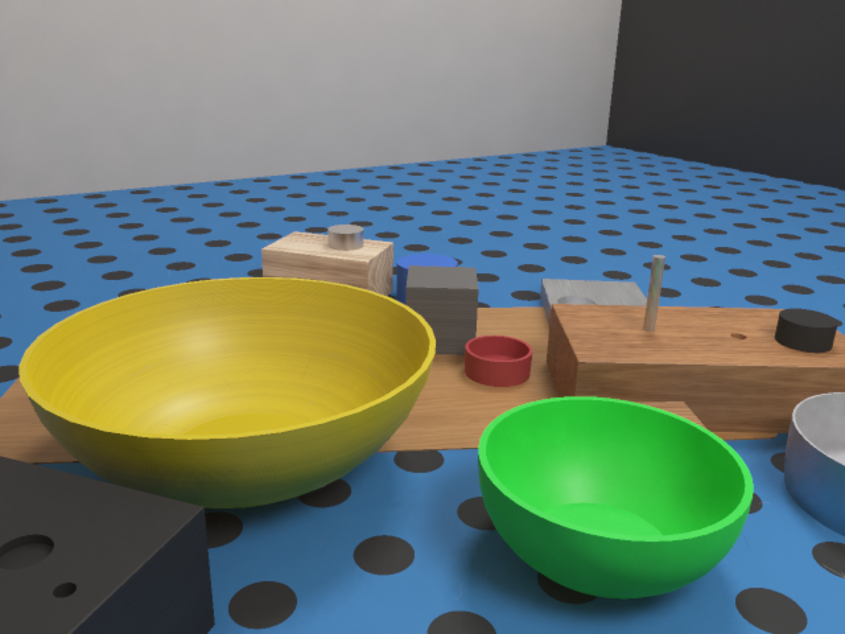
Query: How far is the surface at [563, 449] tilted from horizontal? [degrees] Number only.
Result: 64
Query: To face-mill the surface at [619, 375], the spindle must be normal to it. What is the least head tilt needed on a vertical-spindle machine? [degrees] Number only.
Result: 90
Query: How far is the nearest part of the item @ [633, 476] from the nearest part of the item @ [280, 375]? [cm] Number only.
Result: 3.5
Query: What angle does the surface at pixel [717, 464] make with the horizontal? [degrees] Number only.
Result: 84
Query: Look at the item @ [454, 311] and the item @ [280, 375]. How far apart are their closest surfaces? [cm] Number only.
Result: 6.4
